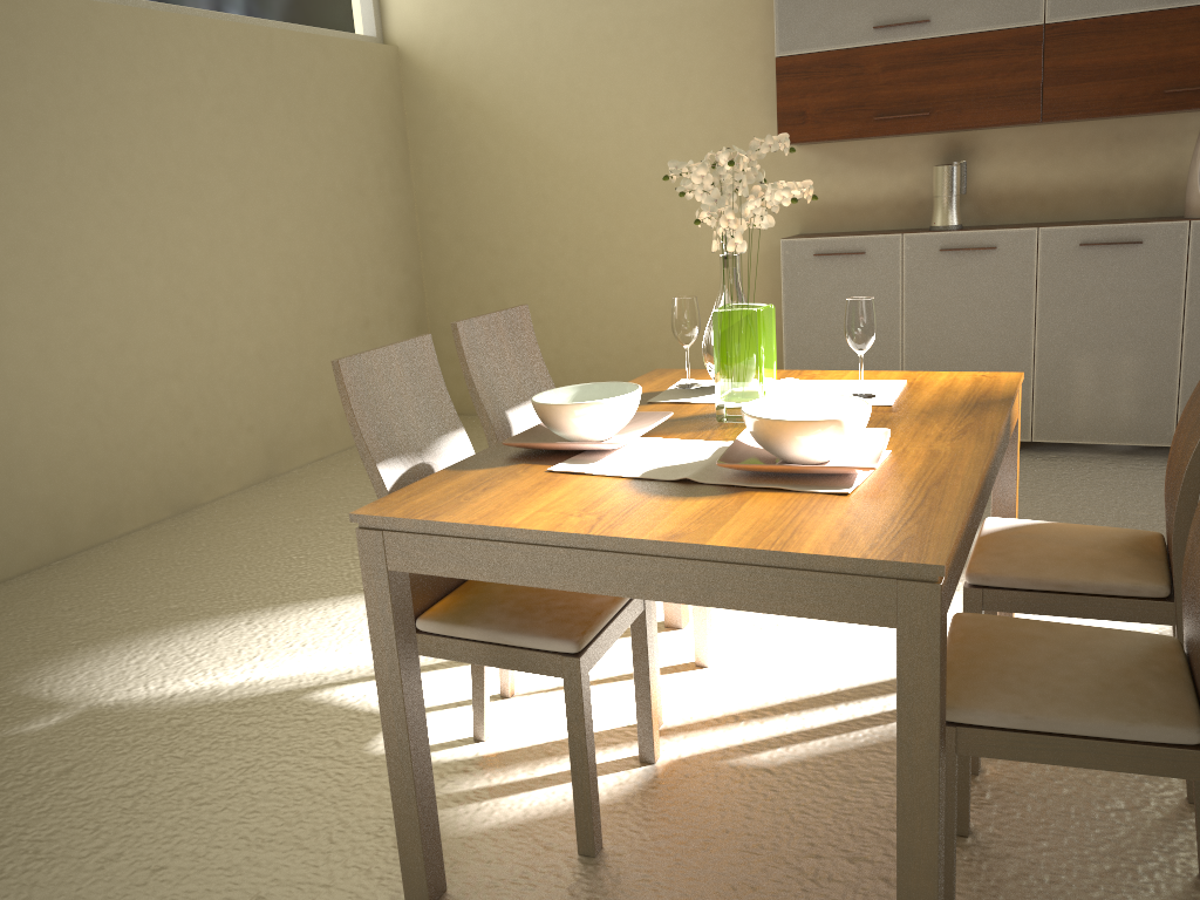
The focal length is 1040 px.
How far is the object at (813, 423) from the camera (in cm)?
190.0
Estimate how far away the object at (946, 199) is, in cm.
482.7
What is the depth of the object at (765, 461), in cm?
191.0
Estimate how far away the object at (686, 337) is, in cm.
268.3
